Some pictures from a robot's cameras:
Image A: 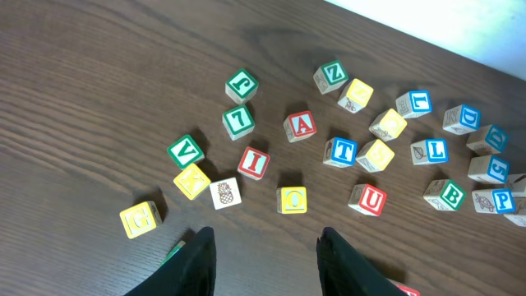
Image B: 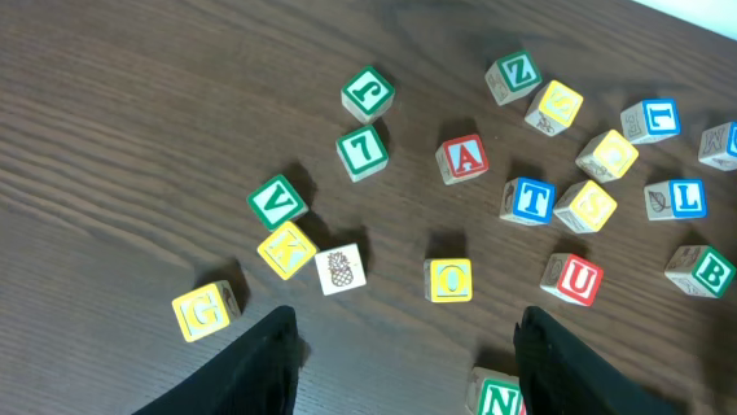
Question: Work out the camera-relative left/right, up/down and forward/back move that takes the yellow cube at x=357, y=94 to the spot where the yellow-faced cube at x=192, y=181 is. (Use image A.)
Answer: 20.0 cm to the left; 10.7 cm down; 5.0 cm back

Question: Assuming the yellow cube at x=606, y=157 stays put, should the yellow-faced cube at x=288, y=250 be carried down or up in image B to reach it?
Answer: up

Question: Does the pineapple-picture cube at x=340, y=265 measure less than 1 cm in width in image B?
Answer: no

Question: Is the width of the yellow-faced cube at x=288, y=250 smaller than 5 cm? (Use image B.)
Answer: yes

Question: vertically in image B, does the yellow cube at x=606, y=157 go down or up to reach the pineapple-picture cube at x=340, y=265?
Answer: down

